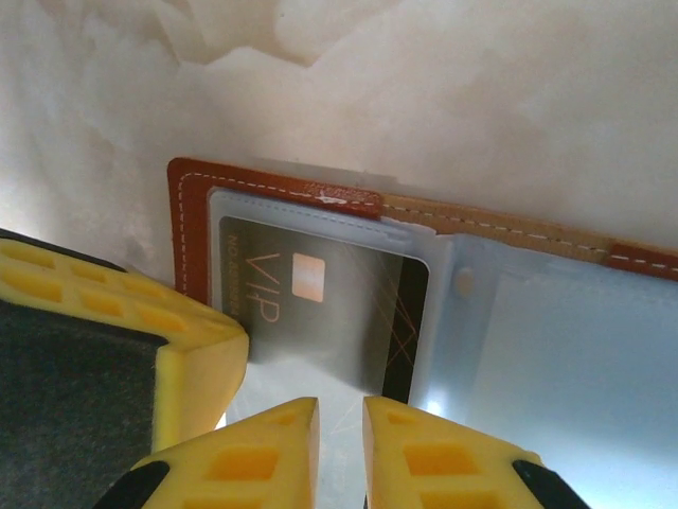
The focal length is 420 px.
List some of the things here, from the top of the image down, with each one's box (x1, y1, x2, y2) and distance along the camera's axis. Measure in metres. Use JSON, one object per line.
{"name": "brown leather card holder", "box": [168, 158, 678, 302], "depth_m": 0.108}
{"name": "black VIP card", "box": [219, 217, 429, 402], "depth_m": 0.097}

